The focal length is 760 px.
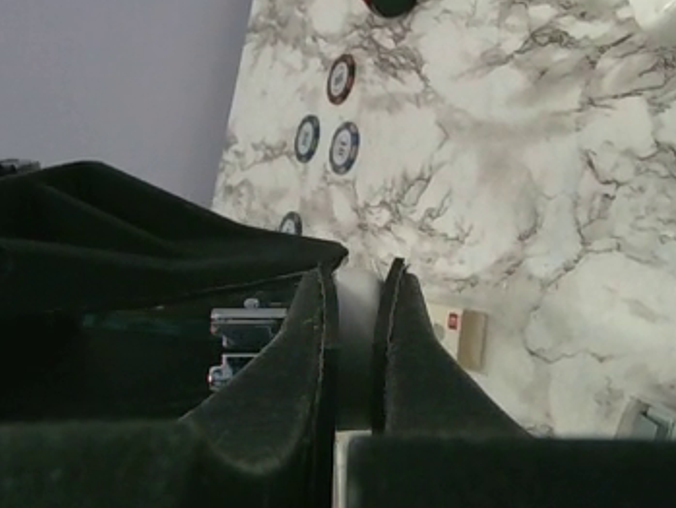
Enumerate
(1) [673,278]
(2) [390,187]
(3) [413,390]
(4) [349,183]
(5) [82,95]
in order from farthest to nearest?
(5) [82,95], (4) [349,183], (2) [390,187], (1) [673,278], (3) [413,390]

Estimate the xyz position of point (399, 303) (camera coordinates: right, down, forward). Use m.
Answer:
(0.010, 0.008, 0.126)

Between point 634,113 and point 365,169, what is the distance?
0.779 feet

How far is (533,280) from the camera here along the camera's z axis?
37.5cm

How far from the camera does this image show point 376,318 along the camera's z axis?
0.388 feet

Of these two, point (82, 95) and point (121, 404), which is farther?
point (82, 95)

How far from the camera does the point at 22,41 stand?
29.17 inches

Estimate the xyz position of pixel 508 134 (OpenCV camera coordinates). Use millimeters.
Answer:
(93, -65, 404)

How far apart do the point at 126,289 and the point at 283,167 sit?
1.637ft

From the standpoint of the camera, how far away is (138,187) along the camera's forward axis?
213mm

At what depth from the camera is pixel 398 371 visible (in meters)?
0.095

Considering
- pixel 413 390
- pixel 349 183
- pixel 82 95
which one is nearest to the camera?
pixel 413 390

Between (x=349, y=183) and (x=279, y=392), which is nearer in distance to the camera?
(x=279, y=392)

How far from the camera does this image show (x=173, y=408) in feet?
0.582

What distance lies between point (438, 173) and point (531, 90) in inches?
3.44

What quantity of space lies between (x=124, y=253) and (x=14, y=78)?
63.4 cm

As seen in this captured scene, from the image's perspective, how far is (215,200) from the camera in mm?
806

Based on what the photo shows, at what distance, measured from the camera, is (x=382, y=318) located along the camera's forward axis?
118 millimetres

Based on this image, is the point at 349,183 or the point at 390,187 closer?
the point at 390,187

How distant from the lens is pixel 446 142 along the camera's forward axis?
45.3 centimetres

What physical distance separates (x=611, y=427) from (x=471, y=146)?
0.179 meters

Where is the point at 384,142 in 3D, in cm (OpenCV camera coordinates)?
(3.2, -7.7, 51.9)

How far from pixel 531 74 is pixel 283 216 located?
0.994ft
